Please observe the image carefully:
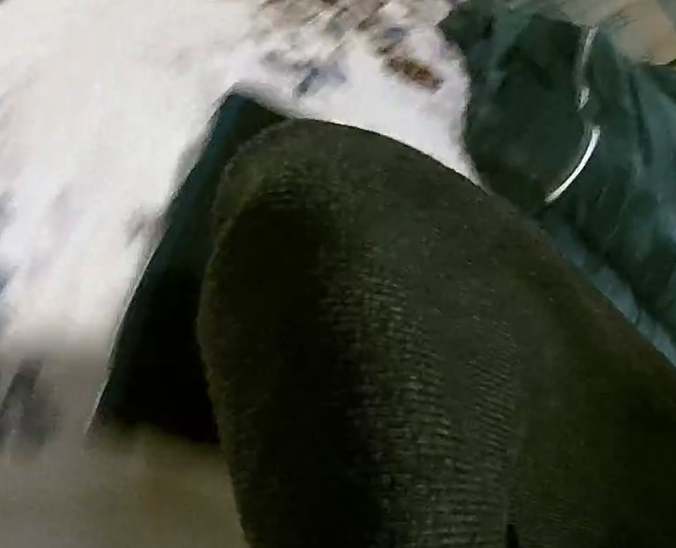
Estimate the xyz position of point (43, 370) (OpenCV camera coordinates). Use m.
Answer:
(-0.174, 0.045, 0.278)

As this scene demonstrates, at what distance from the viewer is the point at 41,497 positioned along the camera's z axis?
0.798 feet

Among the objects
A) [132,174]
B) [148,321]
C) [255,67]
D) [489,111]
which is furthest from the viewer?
[489,111]

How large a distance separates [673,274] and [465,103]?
387 mm

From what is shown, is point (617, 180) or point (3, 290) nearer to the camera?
point (3, 290)

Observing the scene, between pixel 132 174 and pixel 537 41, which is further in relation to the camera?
pixel 537 41

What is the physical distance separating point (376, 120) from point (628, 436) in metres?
0.473

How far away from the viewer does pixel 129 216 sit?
0.359 m

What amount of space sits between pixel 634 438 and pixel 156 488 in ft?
0.834

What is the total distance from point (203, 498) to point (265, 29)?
46.8 centimetres

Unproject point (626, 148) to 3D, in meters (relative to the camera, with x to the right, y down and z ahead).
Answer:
(0.370, -0.186, 0.636)

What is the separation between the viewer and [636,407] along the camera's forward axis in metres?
0.181

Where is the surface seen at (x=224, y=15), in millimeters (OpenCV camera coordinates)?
(-127, -276, 515)

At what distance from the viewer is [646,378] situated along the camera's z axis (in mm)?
187

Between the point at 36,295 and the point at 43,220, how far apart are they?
53mm

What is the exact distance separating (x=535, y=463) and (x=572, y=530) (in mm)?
28

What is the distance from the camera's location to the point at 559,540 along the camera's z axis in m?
0.144

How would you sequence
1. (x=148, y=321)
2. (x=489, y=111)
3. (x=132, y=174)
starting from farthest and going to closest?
1. (x=489, y=111)
2. (x=132, y=174)
3. (x=148, y=321)

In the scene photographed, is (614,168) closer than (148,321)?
No

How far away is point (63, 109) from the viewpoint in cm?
35.9

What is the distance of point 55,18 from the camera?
0.386 metres

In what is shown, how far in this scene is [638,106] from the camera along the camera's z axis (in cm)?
67.3

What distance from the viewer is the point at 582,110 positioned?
63.4cm
